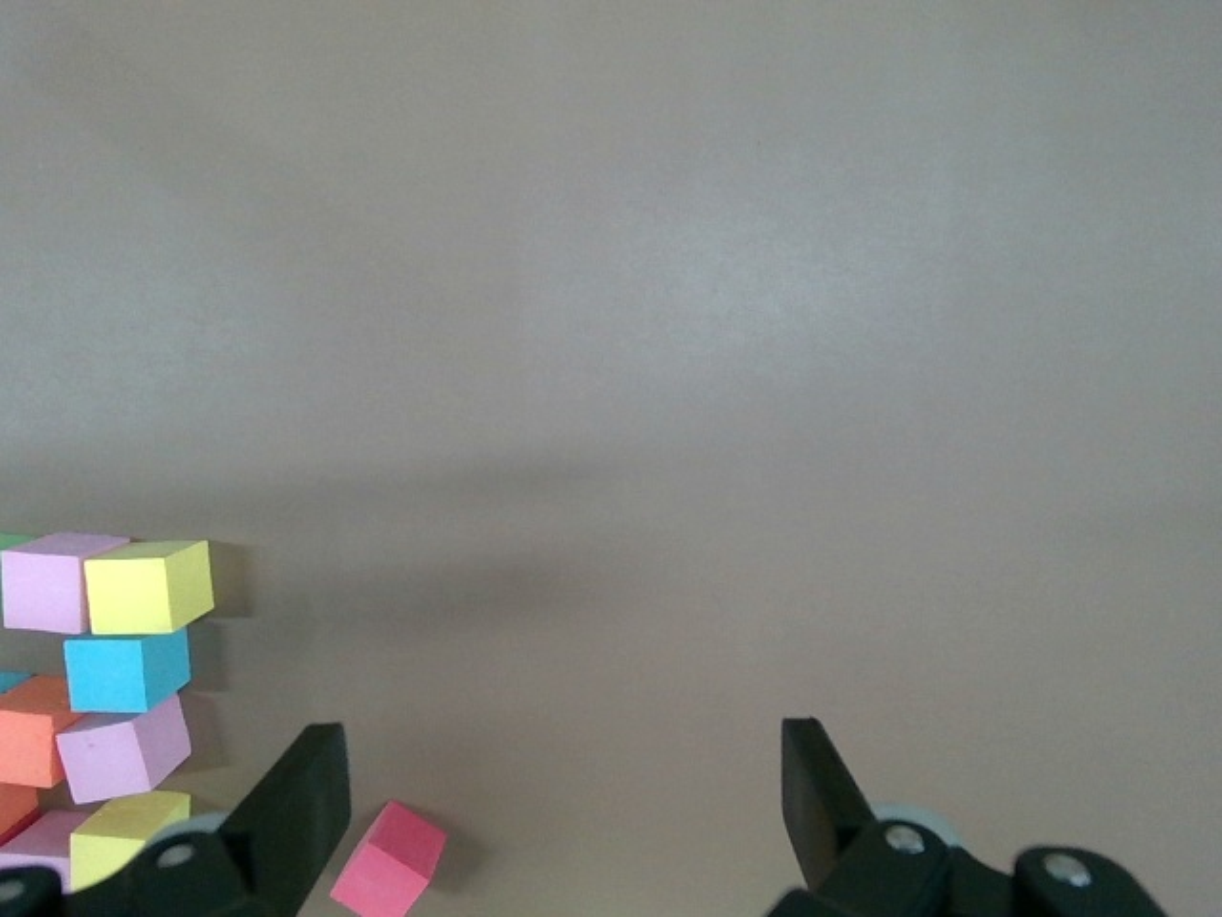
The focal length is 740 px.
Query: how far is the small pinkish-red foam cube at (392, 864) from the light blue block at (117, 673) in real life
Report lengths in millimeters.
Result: 262 millimeters
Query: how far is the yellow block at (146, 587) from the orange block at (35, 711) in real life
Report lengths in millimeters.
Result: 147 millimeters
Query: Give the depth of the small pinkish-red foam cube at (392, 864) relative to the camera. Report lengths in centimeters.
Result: 58.7 centimeters
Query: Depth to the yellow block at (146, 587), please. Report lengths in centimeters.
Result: 55.8 centimeters
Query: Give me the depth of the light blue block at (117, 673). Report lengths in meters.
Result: 0.568 meters
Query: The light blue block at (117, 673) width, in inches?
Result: 2.4 inches
